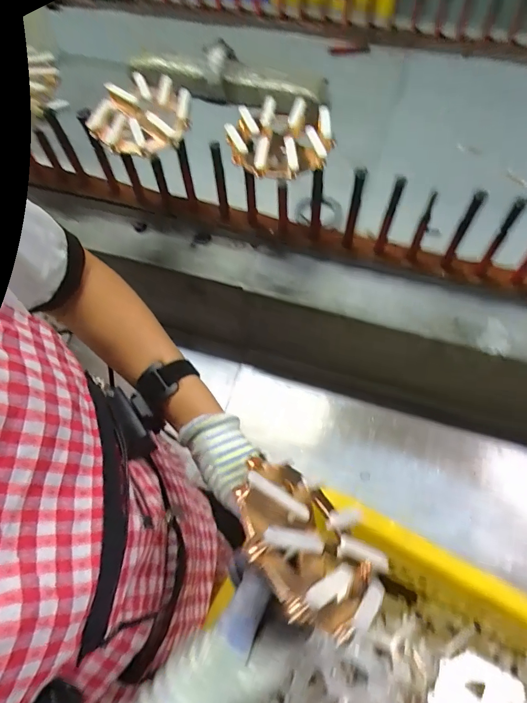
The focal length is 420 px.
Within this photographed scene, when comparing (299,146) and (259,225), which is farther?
(259,225)

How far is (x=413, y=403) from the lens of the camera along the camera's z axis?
746 millimetres

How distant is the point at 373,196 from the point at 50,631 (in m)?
0.84

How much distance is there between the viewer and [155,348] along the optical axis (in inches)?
15.67

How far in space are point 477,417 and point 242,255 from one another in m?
0.48

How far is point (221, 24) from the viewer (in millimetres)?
1160

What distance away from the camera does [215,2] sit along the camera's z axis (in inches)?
43.87

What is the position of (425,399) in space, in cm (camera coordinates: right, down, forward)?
(28.1, 8.2, 72.6)

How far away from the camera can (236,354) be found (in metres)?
0.83

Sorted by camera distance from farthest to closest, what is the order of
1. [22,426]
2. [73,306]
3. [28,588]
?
1. [73,306]
2. [22,426]
3. [28,588]

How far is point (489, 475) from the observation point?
67.8cm

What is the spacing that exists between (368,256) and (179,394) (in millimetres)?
402

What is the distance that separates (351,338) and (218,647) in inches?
18.44

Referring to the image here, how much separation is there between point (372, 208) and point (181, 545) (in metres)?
0.73

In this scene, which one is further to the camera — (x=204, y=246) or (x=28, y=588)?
(x=204, y=246)

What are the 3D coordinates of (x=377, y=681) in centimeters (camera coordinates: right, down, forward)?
(13.7, 39.7, 50.4)

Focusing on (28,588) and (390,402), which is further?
(390,402)

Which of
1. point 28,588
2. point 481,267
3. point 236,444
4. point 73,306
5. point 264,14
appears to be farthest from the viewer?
point 264,14

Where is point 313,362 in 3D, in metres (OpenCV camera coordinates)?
(0.090, 0.020, 0.763)

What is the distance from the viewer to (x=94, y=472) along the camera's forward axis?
0.29m

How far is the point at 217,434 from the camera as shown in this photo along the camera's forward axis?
35.6 cm

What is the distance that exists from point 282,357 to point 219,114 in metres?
0.56

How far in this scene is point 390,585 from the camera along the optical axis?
25.89 inches
